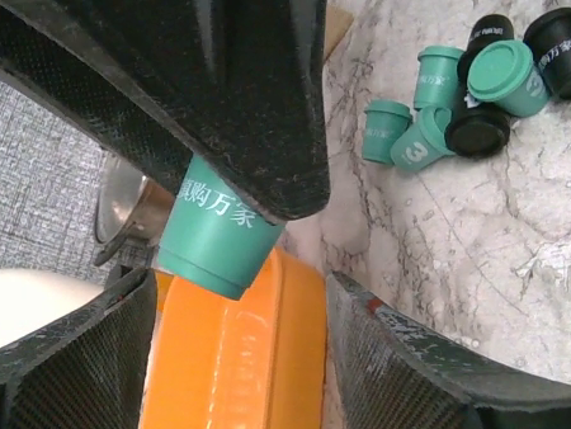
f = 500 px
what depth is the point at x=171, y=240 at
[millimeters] 119 mm
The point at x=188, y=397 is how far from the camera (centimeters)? 43.3 cm
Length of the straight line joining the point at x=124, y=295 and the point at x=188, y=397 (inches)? 13.9 in
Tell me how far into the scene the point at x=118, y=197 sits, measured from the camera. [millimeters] 710 mm
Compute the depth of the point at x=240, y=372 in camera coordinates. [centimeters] 43.1 cm
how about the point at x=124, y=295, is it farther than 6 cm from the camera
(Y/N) Y
